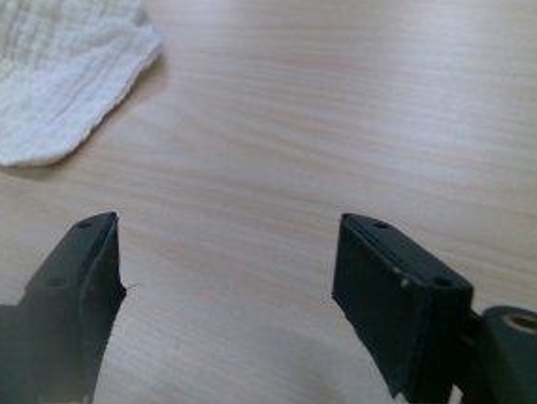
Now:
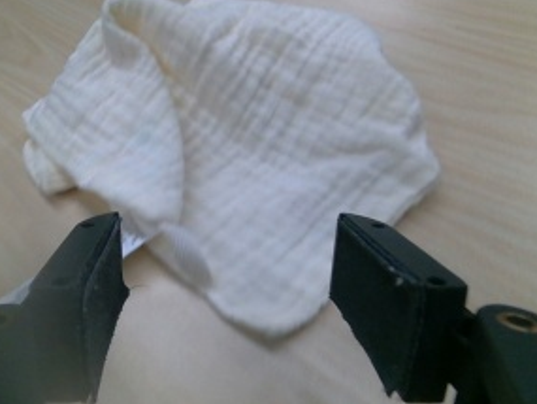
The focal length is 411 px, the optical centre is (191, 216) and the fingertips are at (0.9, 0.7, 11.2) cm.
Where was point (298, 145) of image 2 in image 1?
[60, 50]
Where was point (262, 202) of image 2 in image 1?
[35, 92]
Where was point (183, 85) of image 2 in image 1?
out of view
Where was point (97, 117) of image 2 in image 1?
out of view
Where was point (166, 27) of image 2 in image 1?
out of view
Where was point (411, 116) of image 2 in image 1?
[135, 9]
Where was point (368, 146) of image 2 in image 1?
[108, 36]
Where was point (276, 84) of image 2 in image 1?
[33, 6]
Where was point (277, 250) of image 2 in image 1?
[48, 117]
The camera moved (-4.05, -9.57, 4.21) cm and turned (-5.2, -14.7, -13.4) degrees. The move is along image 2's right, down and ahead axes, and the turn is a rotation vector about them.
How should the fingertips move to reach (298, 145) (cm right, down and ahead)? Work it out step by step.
Same point in image 1: (60, 50)
Lens distortion: small
Corrected for the turn = (60, 50) rotated by (5.2, 14.7, 13.4) degrees = (212, -2)
Shift in y = -2 - 145 = -147 px
Pixels from centre = -2 - 216 = -218 px
Depth = (focal length × move down - pixels from centre × move ahead) / shift = (411 × (-9.57) - (-218) × 4.21) / (-147) = (-3933.27 - (-917.78)) / (-147) = -3015.49 / (-147) = 20.5 cm
Right of the camera = (x - centre x) × depth / focal length = (298 - 191) × 20.5 / 411 = 5.3 cm
Down from the camera = (y - centre y) × depth / focal length = (145 - 216) × 20.5 / 411 = -3.5 cm
Offset = (right, down, depth) - fingertips = (5.3, -3.5, 20.5) - (0.9, 0.7, 11.2) = (4.4, -4.2, 9.3) cm
If I closed now, would that point be between the fingertips? no
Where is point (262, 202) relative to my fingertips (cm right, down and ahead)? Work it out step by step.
Same point in image 1: (35, 92)
Lens distortion: small
Corrected for the turn = (35, 92) rotated by (5.2, 14.7, 13.4) degrees = (179, 37)
Shift in y = 37 - 202 = -165 px
Pixels from centre = 37 - 216 = -179 px
Depth = (focal length × move down - pixels from centre × move ahead) / shift = (411 × (-9.57) - (-179) × 4.21) / (-165) = (-3933.27 - (-753.59)) / (-165) = -3179.68 / (-165) = 19.3 cm
Right of the camera = (x - centre x) × depth / focal length = (262 - 191) × 19.3 / 411 = 3.3 cm
Down from the camera = (y - centre y) × depth / focal length = (202 - 216) × 19.3 / 411 = -0.7 cm
Offset = (right, down, depth) - fingertips = (3.3, -0.7, 19.3) - (0.9, 0.7, 11.2) = (2.4, -1.4, 8.1) cm
If I closed now, would that point be between the fingertips? no
